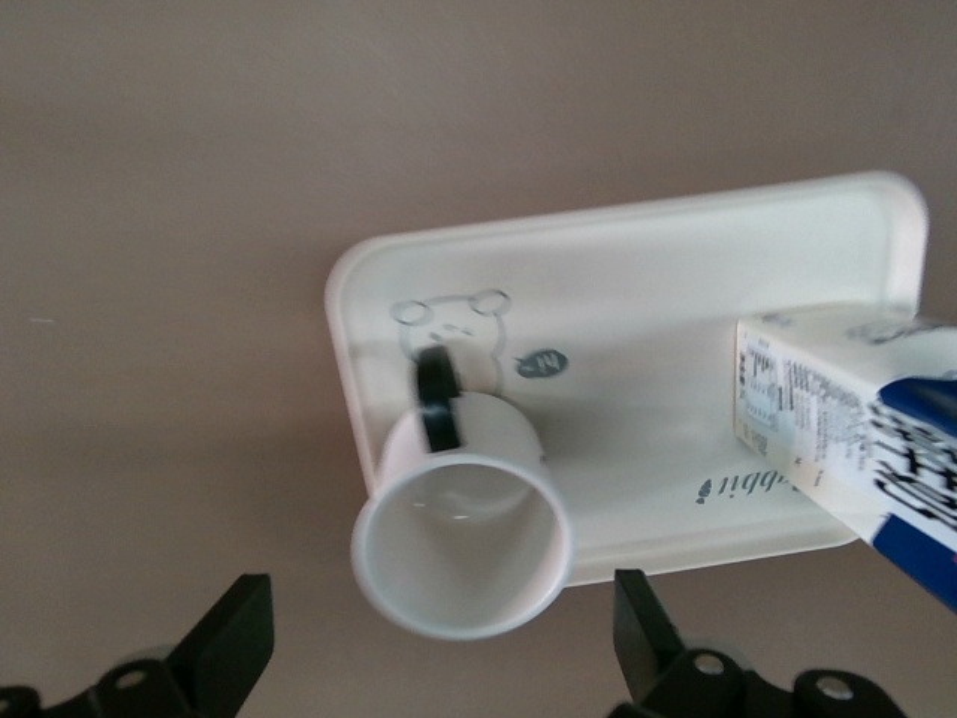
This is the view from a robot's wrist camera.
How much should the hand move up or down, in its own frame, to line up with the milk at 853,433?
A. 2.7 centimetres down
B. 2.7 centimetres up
B.
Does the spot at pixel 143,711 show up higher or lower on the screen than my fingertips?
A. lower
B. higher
A.
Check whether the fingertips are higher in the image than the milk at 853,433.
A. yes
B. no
B.
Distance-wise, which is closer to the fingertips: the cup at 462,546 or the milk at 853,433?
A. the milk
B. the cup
B.
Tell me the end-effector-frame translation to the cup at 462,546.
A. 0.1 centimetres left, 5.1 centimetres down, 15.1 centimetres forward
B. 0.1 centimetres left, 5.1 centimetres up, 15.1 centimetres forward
A.
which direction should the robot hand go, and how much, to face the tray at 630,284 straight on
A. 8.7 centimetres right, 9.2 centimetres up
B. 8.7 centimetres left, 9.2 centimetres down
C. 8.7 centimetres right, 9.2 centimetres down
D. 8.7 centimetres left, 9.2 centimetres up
A.
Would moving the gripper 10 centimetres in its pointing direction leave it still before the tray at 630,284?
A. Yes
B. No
A.
